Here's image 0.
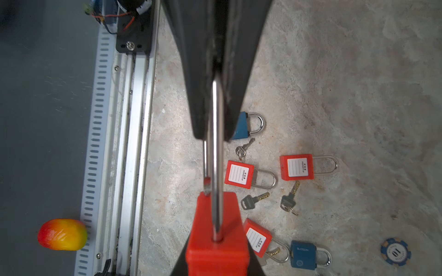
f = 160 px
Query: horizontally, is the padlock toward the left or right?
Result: Right
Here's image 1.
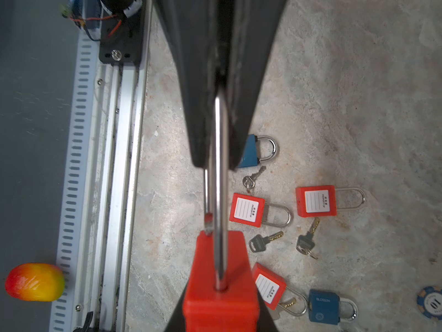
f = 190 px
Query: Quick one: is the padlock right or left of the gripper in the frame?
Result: Right
